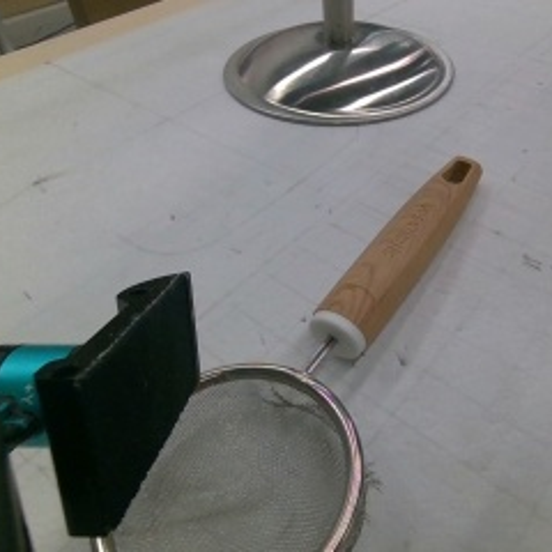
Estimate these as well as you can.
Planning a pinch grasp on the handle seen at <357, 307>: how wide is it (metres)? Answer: 0.021 m
